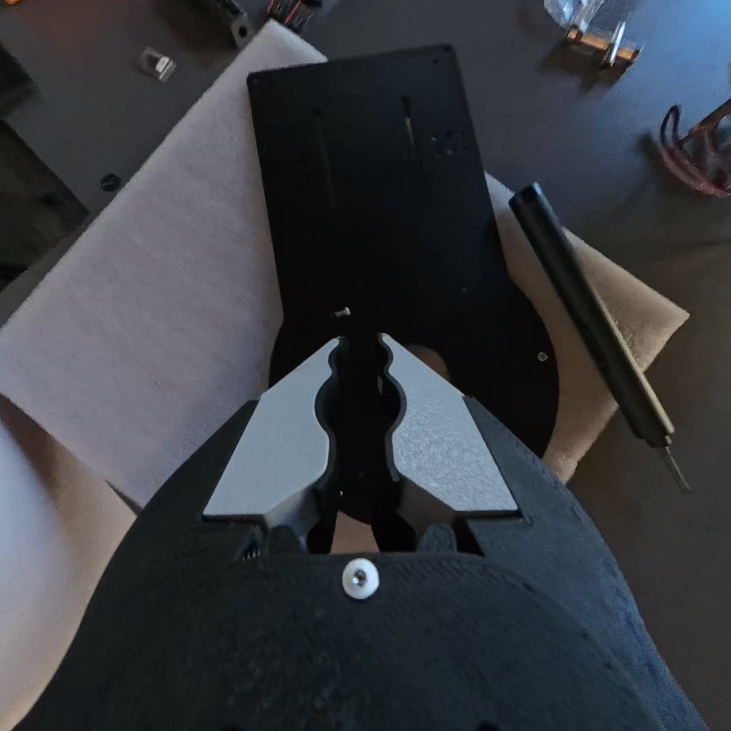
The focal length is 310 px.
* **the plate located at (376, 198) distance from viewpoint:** 181 millimeters.
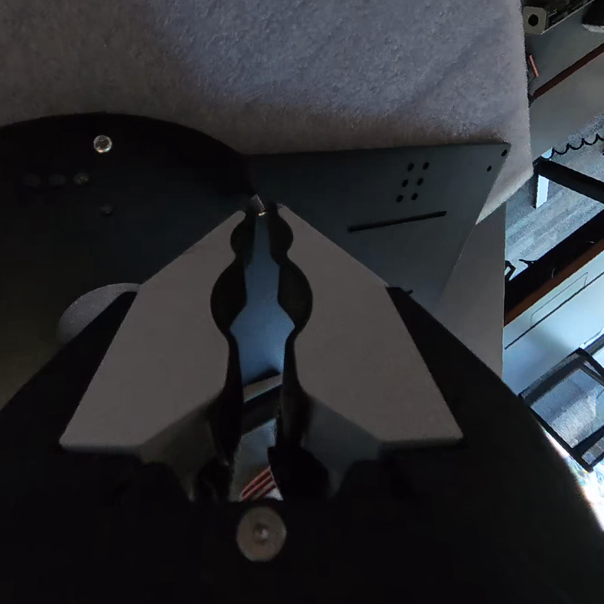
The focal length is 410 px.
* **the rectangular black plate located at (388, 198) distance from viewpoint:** 192 millimeters.
